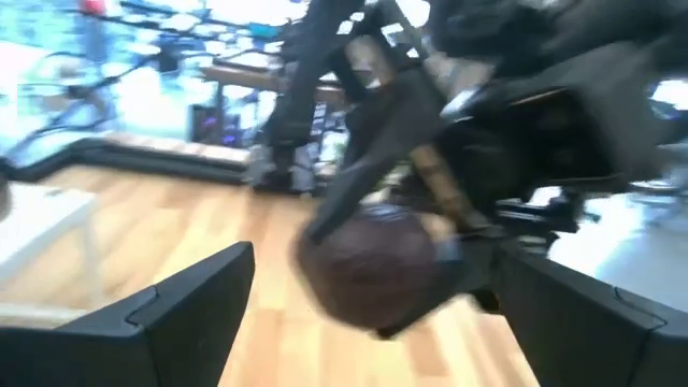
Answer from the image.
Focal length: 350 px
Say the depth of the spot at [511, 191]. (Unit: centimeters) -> Roughly 17.2 cm.
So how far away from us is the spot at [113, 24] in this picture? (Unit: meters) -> I'd say 3.441 m.
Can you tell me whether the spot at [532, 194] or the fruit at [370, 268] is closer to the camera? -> The fruit at [370, 268].
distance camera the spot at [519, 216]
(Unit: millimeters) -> Depth: 729 mm.
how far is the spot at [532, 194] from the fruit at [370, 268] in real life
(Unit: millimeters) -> Around 97 mm.
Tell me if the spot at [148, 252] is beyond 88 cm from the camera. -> no
